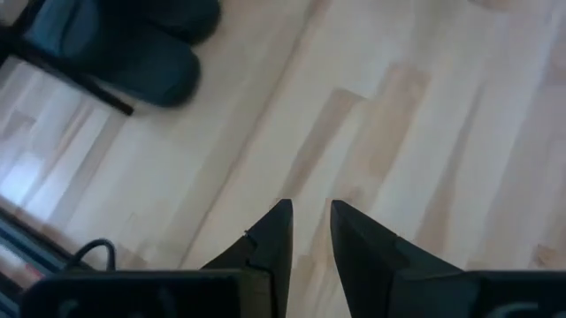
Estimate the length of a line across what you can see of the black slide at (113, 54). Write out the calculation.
Real size ≈ 7.6 cm
Edge pixels: (101, 78), (133, 19)
Size in the image = √((133 − 101)² + (78 − 19)²) = 67 px
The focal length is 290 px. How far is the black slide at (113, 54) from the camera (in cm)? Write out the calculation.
Depth = focal length × real size / size in the image = 290 × 7.6 / 67 = 32.9 cm
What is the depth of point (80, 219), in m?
0.304
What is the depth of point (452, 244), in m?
0.251
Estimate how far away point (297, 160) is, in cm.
28.5
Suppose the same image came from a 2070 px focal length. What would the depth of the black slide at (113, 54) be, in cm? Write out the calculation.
Depth = focal length × real size / size in the image = 2070 × 7.6 / 67 = 234.8 cm
